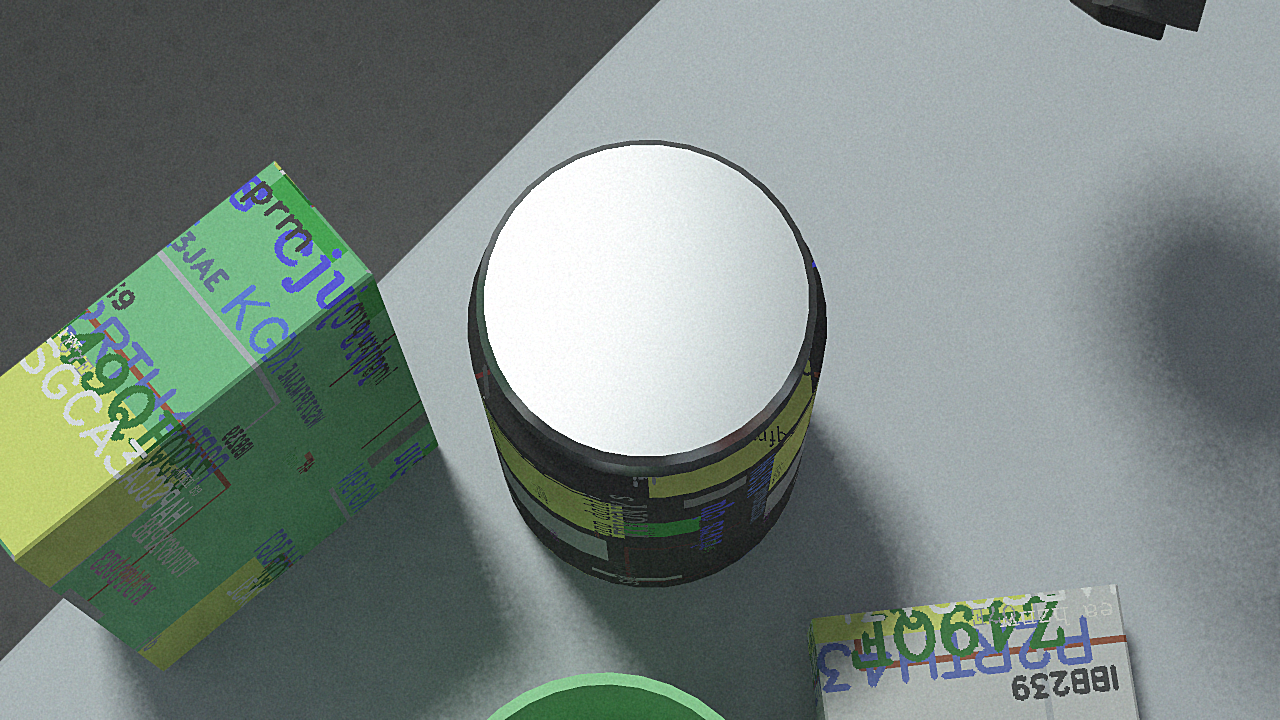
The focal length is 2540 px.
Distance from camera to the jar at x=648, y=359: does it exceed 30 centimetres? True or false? True
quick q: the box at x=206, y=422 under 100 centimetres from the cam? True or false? True
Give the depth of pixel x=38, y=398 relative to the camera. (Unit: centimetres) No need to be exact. Approximately 56 centimetres
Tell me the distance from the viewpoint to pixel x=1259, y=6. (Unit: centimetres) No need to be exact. Approximately 76 centimetres
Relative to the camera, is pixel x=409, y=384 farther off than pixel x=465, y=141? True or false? False
